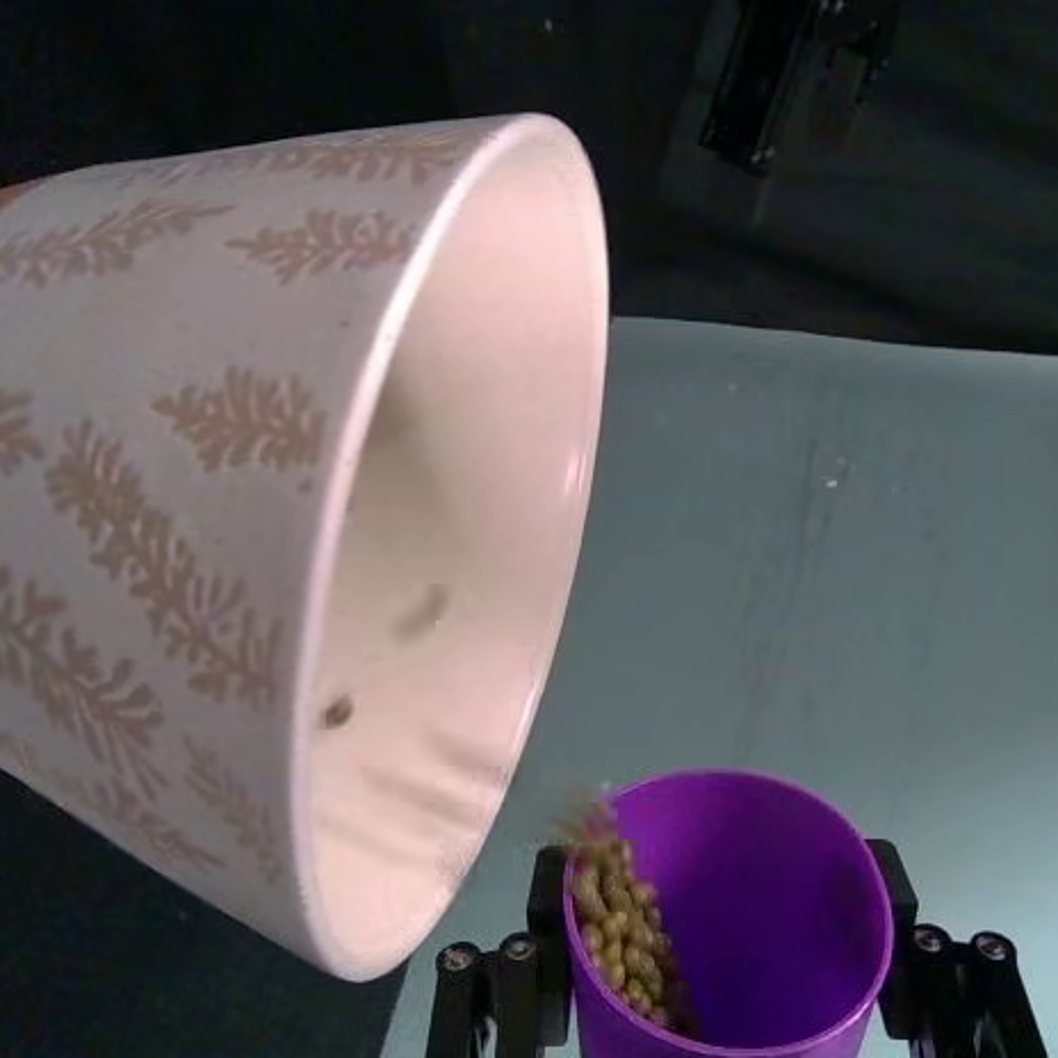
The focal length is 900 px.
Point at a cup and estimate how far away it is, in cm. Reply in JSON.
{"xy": [261, 400], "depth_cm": 9.2}
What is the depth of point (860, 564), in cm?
81.9
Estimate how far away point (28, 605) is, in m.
0.101
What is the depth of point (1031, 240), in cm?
81.2
